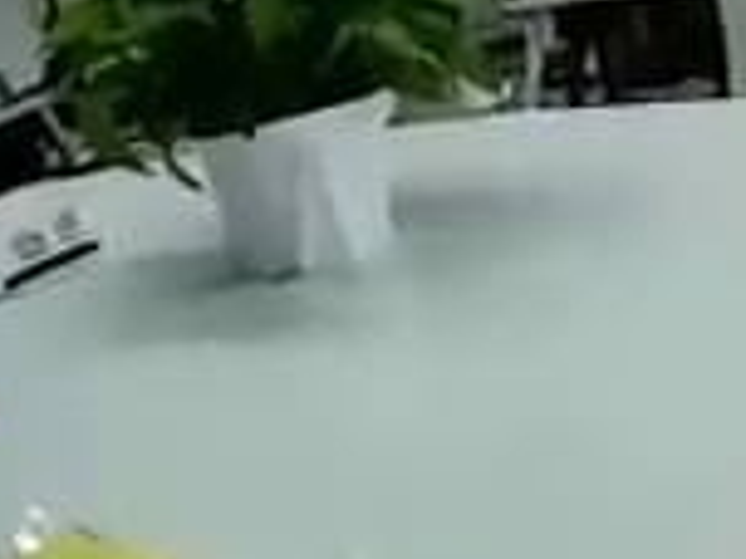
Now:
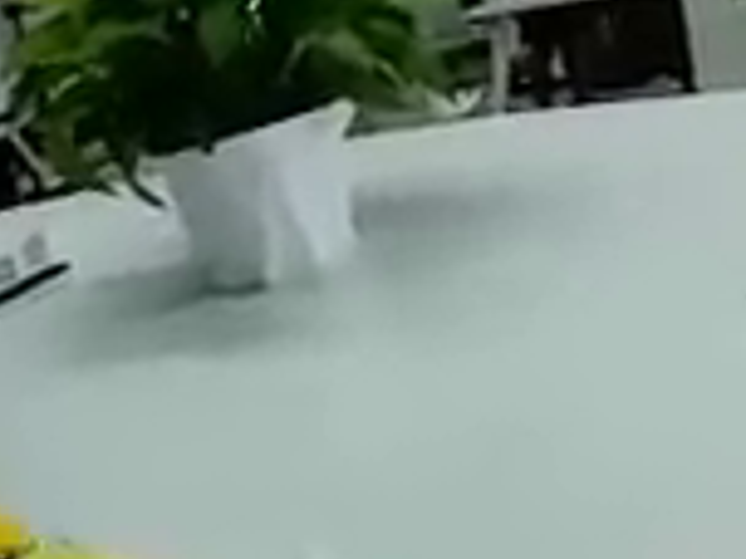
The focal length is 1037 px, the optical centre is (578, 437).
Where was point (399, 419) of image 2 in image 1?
[438, 419]
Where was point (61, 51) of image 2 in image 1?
[102, 30]
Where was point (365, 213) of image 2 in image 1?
[403, 208]
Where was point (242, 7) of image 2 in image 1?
out of view
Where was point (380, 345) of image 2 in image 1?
[417, 342]
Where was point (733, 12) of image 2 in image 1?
out of view
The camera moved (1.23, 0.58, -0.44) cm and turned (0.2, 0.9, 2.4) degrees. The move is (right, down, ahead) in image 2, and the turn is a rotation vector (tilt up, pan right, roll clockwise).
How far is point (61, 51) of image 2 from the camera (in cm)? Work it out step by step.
Same point in image 1: (102, 30)
Lens distortion: too large to triangulate
Depth by eye ≈ 67.3 cm
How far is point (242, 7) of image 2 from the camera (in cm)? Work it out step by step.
Same point in image 1: out of view, so can't triangulate
Depth by eye ≈ 66.3 cm
